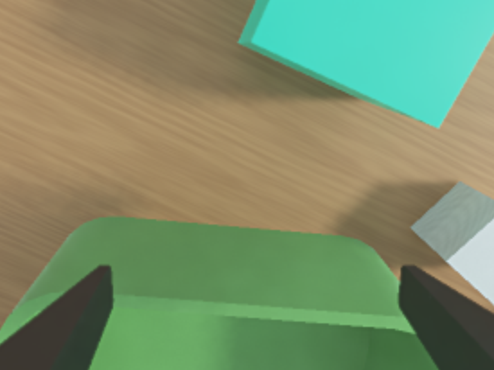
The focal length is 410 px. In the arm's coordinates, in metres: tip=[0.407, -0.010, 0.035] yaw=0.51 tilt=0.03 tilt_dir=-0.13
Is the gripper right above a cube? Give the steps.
Cube: pixel (482, 241)
Where the gripper would land: (240, 201)
Gap right in the picture ≈ 0.090 m
Gap up in the picture ≈ -0.006 m
Picture right, in the arm's axes = (cos(yaw), sin(yaw)) = (cos(0.51), sin(0.51)) = (0.873, 0.488)
Picture up, in the arm's axes = (-sin(yaw), cos(yaw)) = (-0.488, 0.873)
Move = gap right * picture right + gap up * picture up = 0.090 * (0.873, 0.488) + (-0.006) * (-0.488, 0.873) = (0.081, 0.039) m
New position = tip + move = (0.407, -0.010) + (0.081, 0.039) = (0.488, 0.029) m
Distance to move = sqrt(0.081^2 + 0.039^2) = 0.090 m
Lined up (within 0.02 m)? 0.090 >= 0.02, so no
